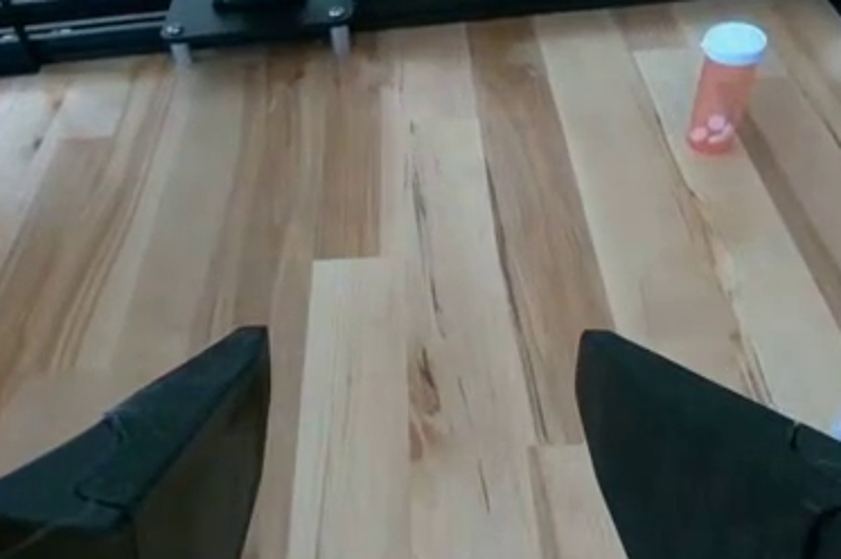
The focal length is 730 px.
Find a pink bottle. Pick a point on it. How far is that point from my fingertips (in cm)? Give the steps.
Where the fingertips would meet: at (440, 366), depth ≈ 11.0 cm
Pink bottle: at (724, 84), depth ≈ 35.6 cm
Forward = object depth - fingertip depth = 35.6 - 11.0 = 24.6 cm
Right of the fingertips ≈ 16.3 cm
Down from the fingertips ≈ -9.5 cm
Total distance = √(forward² + right² + down²) = √(24.6² + 16.3² + (-9.5)²) = 31.0 cm
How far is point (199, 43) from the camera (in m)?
0.493
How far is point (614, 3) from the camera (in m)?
0.488
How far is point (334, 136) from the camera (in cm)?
43.0
